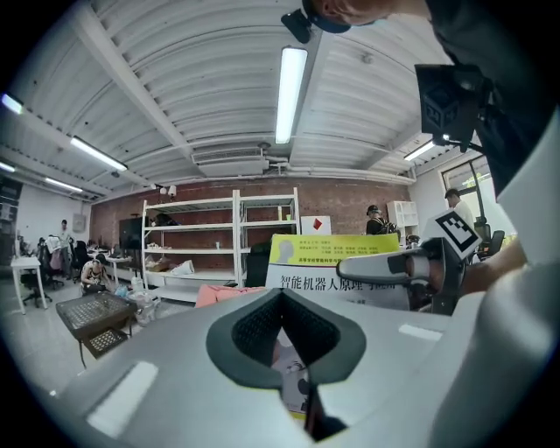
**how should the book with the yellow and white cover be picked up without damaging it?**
grip it firmly but gently across its closed thickness so the cover and pages don't bend or tear.

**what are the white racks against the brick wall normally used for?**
they're shelves, normally used for storing things.

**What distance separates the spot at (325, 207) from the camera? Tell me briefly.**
About 2.87 metres from the camera.

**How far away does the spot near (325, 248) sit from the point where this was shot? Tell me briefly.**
0.16 metres from the camera.

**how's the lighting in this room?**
it's lit by bright ceiling tube lights, which look glaring white in the photo.

